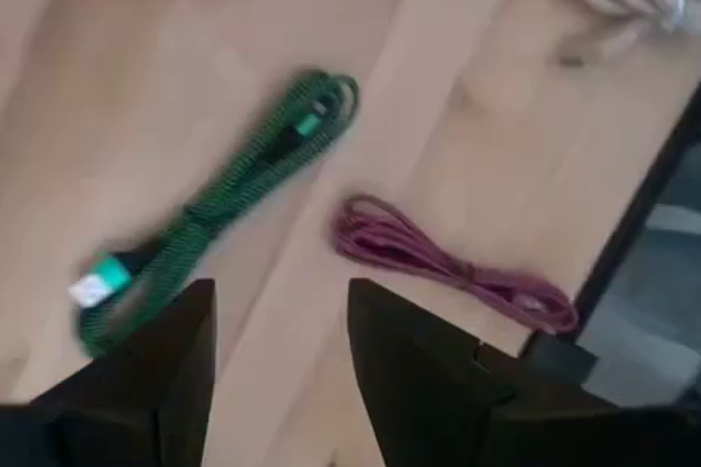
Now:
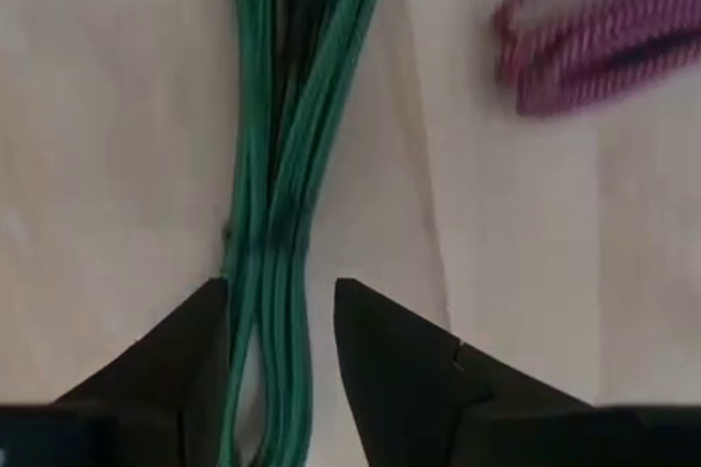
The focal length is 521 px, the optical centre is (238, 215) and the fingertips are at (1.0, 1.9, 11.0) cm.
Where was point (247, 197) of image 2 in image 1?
[209, 201]
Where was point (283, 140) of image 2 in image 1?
[241, 187]
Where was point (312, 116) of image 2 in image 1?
[268, 180]
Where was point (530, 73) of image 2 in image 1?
[348, 230]
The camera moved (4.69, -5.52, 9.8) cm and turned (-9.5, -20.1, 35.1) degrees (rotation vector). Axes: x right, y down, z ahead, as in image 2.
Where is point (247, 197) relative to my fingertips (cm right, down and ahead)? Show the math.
Same point in image 1: (209, 201)
Lens distortion: small
Without the rotation = (209, 201) rotated by (9.5, 20.1, -35.1) degrees = (356, 79)
Disparity in y = 79 − 197 = -118 px
Pixels from centre = 79 − 215 = -136 px
Depth = (focal length × move down − pixels from centre × move ahead) ÷ disparity = (521 × (-5.52) − (-136) × 9.8) ÷ (-118) = (-2875.92 − (-1332.8)) ÷ (-118) = -1543.12 ÷ (-118) = 13.1 cm
Right of the camera = (x − centre x) × depth ÷ focal length = (247 − 238) × 13.1 ÷ 521 = 0.2 cm
Down from the camera = (y − centre y) × depth ÷ focal length = (197 − 215) × 13.1 ÷ 521 = -0.5 cm
From the fingertips = (right, down, depth) − fingertips = (0.2, -0.5, 13.1) − (1.0, 1.9, 11.0) = (-0.8, -2.4, 2.1) cm
Between the fingers? no
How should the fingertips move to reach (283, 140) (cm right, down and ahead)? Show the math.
Same point in image 1: (241, 187)
Lens distortion: small
Without the rotation = (241, 187) rotated by (9.5, 20.1, -35.1) degrees = (376, 45)
Disparity in y = 45 − 140 = -95 px
Pixels from centre = 45 − 215 = -170 px
Depth = (focal length × move down − pixels from centre × move ahead) ÷ disparity = (521 × (-5.52) − (-170) × 9.8) ÷ (-95) = (-2875.92 − (-1666)) ÷ (-95) = -1209.92 ÷ (-95) = 12.7 cm
Right of the camera = (x − centre x) × depth ÷ focal length = (283 − 238) × 12.7 ÷ 521 = 1.1 cm
Down from the camera = (y − centre y) × depth ÷ focal length = (140 − 215) × 12.7 ÷ 521 = -1.8 cm
From the fingertips = (right, down, depth) − fingertips = (1.1, -1.8, 12.7) − (1.0, 1.9, 11.0) = (0.1, -3.7, 1.7) cm
Between the fingers? no
